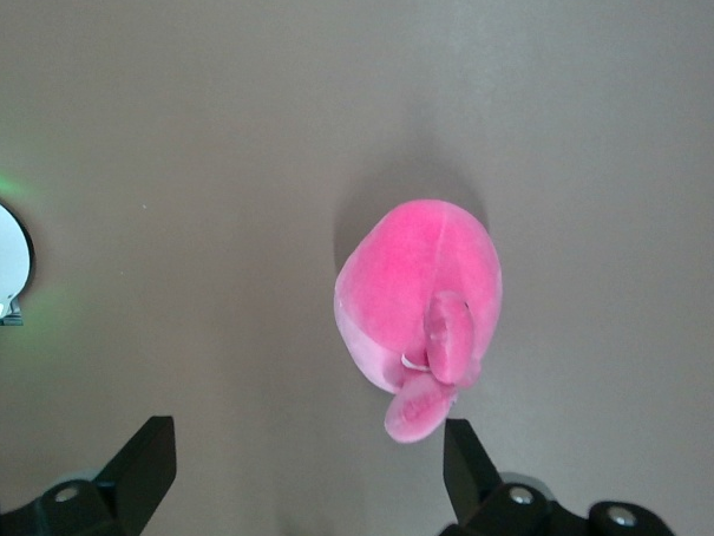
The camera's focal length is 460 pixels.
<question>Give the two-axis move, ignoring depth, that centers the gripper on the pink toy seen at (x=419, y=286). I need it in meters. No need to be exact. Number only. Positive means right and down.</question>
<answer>(0.07, -0.04)</answer>
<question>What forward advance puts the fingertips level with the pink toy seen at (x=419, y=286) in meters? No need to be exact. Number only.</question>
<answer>0.20</answer>
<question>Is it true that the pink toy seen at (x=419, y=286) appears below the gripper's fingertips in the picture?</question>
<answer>no</answer>
